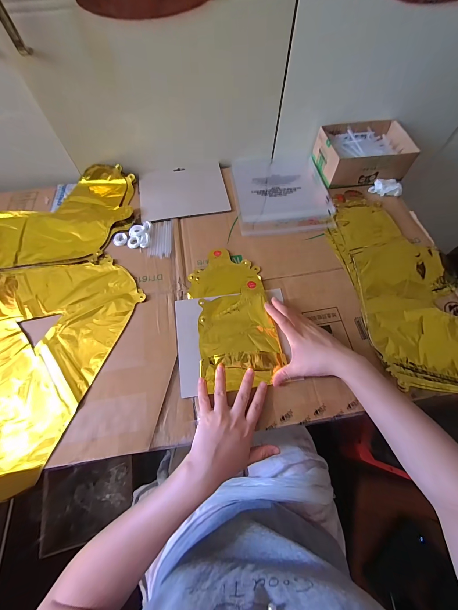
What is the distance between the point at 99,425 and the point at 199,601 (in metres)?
0.233

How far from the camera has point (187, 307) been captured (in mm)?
445

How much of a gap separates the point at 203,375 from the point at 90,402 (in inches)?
6.88

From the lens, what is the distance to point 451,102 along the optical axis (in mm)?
604

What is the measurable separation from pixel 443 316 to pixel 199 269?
1.452 ft

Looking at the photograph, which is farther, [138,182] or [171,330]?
[138,182]

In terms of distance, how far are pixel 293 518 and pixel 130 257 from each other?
54.0 cm

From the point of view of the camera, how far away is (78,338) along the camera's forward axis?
1.381ft

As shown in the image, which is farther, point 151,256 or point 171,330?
point 151,256

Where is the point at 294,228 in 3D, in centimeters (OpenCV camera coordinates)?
(13.9, -16.2, 53.0)

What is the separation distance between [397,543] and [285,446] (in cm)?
37.1

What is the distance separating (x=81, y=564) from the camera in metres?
0.289

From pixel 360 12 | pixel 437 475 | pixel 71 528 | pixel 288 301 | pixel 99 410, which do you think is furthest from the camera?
pixel 71 528

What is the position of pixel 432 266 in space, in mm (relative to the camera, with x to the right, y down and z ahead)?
(389, -74, 481)

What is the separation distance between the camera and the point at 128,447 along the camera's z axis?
35.5cm

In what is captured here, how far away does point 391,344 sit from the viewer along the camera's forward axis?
420mm

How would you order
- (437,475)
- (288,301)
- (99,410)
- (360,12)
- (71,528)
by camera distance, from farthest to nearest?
(71,528), (360,12), (288,301), (99,410), (437,475)

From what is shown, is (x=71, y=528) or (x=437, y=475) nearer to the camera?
(x=437, y=475)

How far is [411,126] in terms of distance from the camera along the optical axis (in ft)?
2.179

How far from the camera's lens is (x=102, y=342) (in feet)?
1.380

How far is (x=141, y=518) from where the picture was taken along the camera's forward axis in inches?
11.83

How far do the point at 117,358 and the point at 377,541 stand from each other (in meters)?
0.729

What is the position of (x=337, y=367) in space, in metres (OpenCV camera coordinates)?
(0.153, 0.088, 0.353)
